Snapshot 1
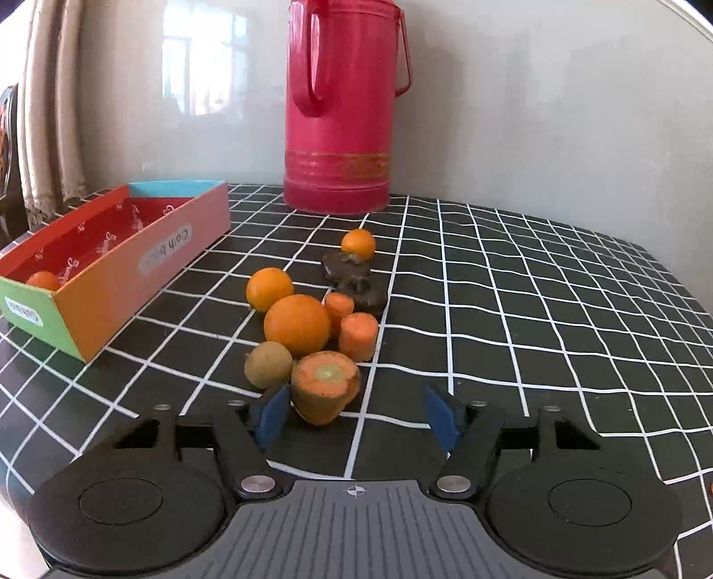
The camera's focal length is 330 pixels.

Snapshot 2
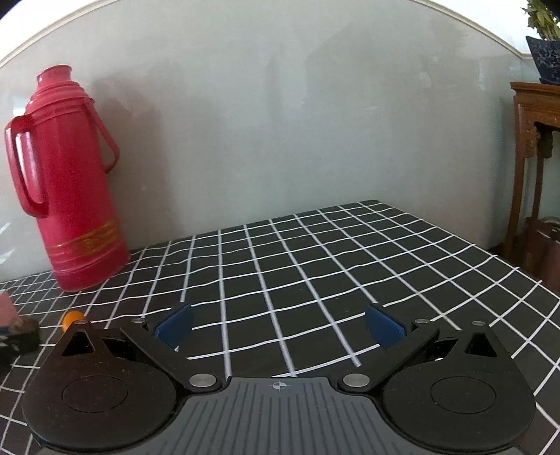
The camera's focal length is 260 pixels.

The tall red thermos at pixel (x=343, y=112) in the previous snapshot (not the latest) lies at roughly 13.6 inches from the camera.
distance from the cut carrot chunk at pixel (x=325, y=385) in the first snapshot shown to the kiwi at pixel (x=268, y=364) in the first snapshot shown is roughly 1.3 inches
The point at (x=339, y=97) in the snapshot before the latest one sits 13.1 inches from the camera.
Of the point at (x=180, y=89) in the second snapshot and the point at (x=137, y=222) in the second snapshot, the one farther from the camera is the point at (x=137, y=222) in the second snapshot.
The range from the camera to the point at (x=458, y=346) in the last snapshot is 2.5 inches.
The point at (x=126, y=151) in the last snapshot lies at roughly 16.1 inches from the camera.
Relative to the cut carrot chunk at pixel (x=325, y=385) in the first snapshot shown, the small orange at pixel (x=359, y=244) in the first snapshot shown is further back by 5.3 inches.
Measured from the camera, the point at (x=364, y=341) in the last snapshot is 7.6 inches away.
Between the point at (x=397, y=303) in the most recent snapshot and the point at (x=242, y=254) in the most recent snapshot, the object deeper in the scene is the point at (x=242, y=254) in the most recent snapshot.
